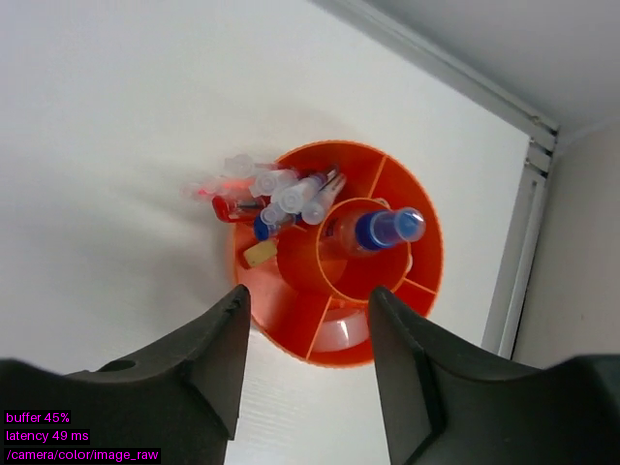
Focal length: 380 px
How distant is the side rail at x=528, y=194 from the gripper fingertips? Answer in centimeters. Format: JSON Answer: {"estimate_cm": 40.5}
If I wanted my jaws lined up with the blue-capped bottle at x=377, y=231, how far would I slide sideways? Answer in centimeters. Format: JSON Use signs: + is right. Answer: {"right_cm": 3.6}
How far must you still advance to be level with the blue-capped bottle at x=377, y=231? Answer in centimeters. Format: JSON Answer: {"estimate_cm": 5.7}
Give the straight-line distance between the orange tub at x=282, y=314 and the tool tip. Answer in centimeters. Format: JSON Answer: {"estimate_cm": 15.5}
